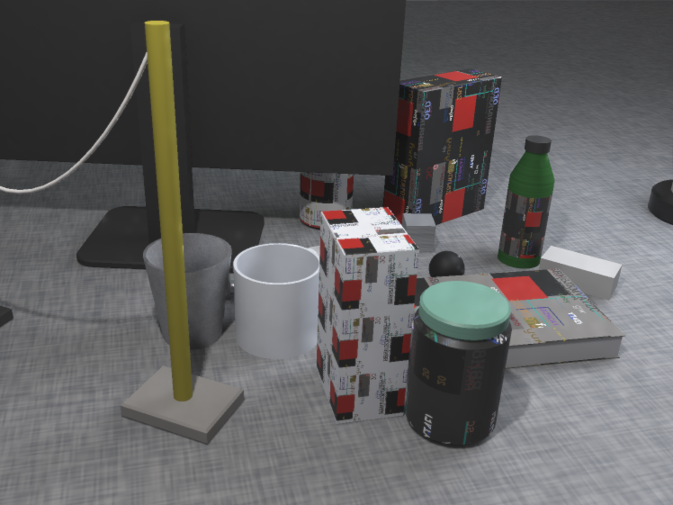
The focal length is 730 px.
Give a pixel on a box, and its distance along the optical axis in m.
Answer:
(443, 145), 0.979 m

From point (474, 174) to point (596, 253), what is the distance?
7.91 inches

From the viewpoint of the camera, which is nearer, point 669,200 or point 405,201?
point 405,201

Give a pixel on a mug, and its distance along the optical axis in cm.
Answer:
(276, 306), 70.4 cm

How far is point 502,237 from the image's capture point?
36.66 inches

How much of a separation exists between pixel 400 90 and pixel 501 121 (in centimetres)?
62.7

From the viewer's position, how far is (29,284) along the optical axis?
0.844m

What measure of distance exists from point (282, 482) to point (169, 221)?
0.740ft

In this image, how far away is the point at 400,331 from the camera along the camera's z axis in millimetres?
618

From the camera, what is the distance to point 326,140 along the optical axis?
89.1 cm

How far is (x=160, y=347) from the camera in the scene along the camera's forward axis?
2.438 ft

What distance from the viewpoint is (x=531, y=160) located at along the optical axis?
0.876 metres

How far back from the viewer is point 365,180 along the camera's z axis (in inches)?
46.55

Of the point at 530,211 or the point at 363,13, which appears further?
the point at 530,211

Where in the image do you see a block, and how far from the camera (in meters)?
[584, 271], 0.866 meters

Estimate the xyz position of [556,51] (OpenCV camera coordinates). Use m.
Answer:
(0.663, -0.604, 2.194)

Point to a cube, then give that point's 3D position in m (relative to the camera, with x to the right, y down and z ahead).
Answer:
[420, 229], at (0.109, -0.029, 0.943)

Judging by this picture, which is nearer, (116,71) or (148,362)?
(148,362)

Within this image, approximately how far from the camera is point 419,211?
1.001 m

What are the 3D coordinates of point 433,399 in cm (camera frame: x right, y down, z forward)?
(8.1, 12.2, 60.9)

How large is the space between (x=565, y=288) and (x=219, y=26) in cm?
49.5
